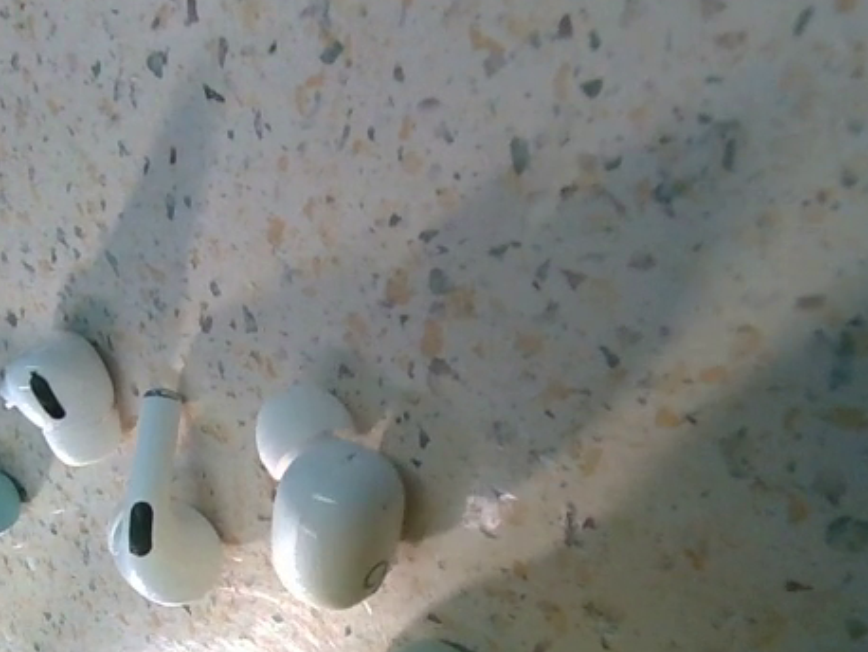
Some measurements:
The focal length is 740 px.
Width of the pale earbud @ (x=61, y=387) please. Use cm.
2.0 centimeters
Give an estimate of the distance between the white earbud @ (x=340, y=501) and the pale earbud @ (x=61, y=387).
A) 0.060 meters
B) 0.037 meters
A)
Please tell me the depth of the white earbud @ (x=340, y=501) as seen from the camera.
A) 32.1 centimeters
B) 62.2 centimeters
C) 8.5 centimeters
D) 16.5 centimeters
C)
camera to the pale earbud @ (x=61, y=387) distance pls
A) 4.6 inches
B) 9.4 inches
A)
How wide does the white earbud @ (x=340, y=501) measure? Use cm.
1.5 centimeters
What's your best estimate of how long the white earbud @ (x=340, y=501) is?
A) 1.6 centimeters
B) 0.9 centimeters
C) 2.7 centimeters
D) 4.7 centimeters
C)
